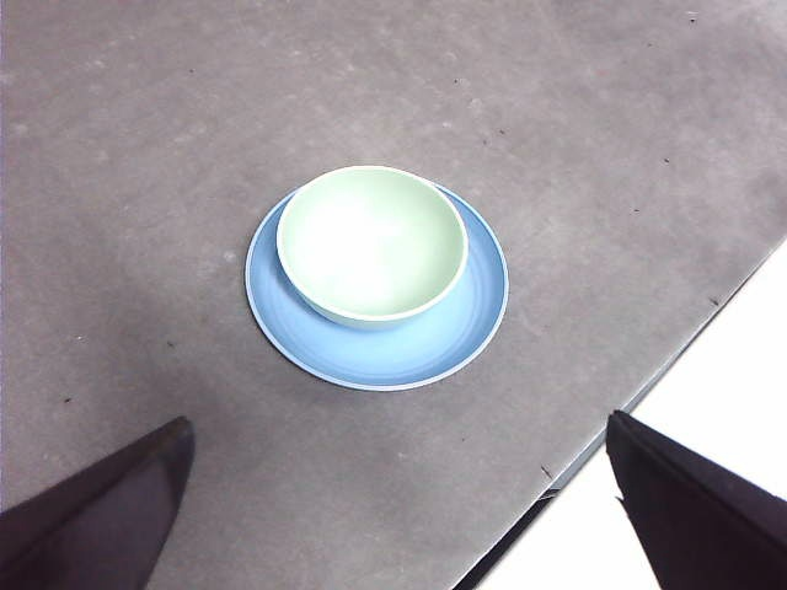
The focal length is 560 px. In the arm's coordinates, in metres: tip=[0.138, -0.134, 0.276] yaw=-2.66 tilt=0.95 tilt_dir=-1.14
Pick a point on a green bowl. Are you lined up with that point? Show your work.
Green bowl: pixel (371, 245)
Spot straight below the gripper: (376, 585)
Offset right in the image ≈ -0.011 m
Offset up in the image ≈ 0.244 m
Image right, in the arm's axes = (cos(yaw), sin(yaw)) = (cos(-2.66), sin(-2.66)) = (-0.886, -0.463)
Image up, in the arm's axes = (-sin(yaw), cos(yaw)) = (0.463, -0.886)
Move = offset right × image right + offset up × image up = -0.011 × (-0.886, -0.463) + 0.244 × (0.463, -0.886) = (0.123, -0.211) m
Target = tip + move = (0.138, -0.134) + (0.123, -0.211) = (0.261, -0.345) m
Distance to move = √(0.123² + (-0.211)²) = 0.244 m
Lined up (within 0.02 m)? 0.244 ≥ 0.02, so no
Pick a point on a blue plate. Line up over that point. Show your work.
Blue plate: pixel (461, 332)
Spot straight below the gripper: (376, 585)
Offset right in the image ≈ 0.059 m
Offset up in the image ≈ 0.168 m
Image right, in the arm's axes = (cos(yaw), sin(yaw)) = (cos(-2.66), sin(-2.66)) = (-0.886, -0.463)
Image up, in the arm's axes = (-sin(yaw), cos(yaw)) = (0.463, -0.886)
Move = offset right × image right + offset up × image up = 0.059 × (-0.886, -0.463) + 0.168 × (0.463, -0.886) = (0.026, -0.176) m
Target = tip + move = (0.138, -0.134) + (0.026, -0.176) = (0.164, -0.310) m
Distance to move = √(0.026² + (-0.176)²) = 0.178 m
Lined up before the move (within 0.02 m)? 0.178 ≥ 0.02, so no
